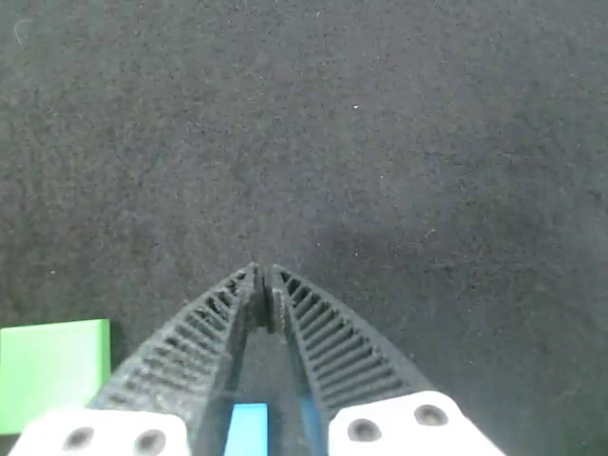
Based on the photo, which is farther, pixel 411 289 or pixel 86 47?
pixel 86 47

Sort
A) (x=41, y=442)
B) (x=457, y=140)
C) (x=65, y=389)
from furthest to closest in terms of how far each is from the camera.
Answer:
1. (x=457, y=140)
2. (x=65, y=389)
3. (x=41, y=442)

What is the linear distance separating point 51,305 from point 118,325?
27 mm

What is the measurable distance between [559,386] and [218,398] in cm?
13.1

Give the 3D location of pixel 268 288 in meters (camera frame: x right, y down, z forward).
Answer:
(-0.009, 0.020, 0.128)

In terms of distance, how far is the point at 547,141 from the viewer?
6.92 inches

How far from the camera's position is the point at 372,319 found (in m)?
0.160

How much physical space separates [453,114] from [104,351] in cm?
16.2

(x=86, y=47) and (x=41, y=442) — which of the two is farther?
(x=86, y=47)

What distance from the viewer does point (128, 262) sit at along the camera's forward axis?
0.165 metres

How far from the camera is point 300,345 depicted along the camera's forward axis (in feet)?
0.319

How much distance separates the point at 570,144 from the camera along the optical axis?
0.175 m

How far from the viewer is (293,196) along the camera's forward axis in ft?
0.559

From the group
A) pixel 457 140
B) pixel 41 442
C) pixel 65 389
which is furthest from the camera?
pixel 457 140

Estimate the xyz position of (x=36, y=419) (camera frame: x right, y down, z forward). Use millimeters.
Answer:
(-90, 68, 148)

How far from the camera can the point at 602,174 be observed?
0.567 ft

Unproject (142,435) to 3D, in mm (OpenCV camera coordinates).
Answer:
(-26, 36, 72)

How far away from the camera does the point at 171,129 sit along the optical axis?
6.97 inches

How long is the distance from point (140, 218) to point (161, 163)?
0.023 metres

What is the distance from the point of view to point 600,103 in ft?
0.589

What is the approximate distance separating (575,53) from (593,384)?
0.441 ft

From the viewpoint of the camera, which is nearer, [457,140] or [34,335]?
[34,335]

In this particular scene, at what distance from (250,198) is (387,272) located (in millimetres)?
60
